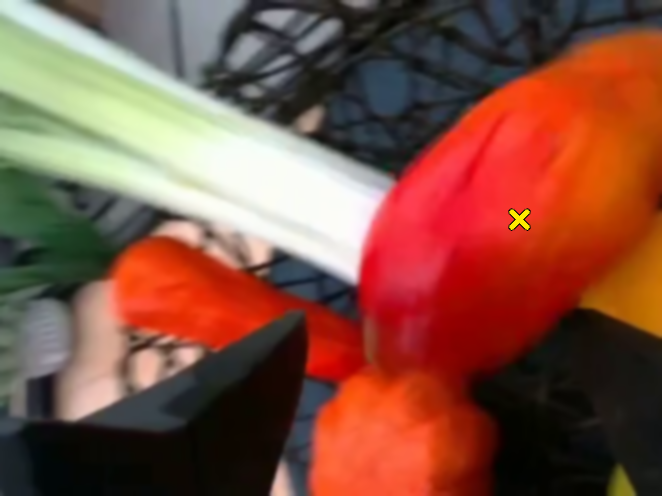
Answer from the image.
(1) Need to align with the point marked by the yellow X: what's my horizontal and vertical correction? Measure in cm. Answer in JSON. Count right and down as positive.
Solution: {"right_cm": 2.1, "down_cm": -2.3}
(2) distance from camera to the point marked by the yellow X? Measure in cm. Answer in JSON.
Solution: {"result_cm": 11.4}
